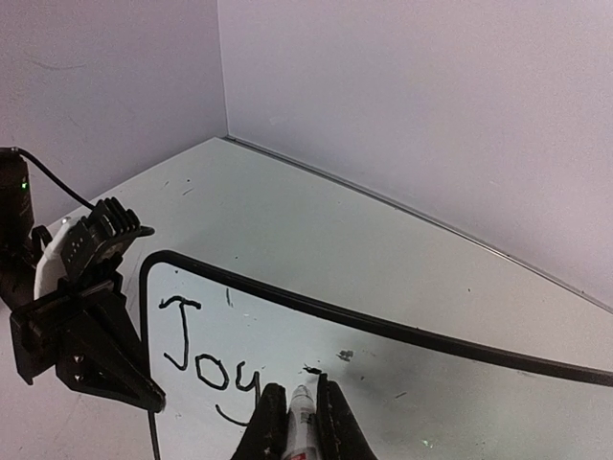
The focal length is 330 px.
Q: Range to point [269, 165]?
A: 65.2 centimetres
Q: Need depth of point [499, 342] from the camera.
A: 33.3 centimetres
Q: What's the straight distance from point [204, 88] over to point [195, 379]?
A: 69.9 centimetres
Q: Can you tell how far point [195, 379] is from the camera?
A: 16.4 centimetres
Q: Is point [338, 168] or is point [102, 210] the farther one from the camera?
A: Point [338, 168]
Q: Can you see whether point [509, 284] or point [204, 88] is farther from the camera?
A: Point [204, 88]
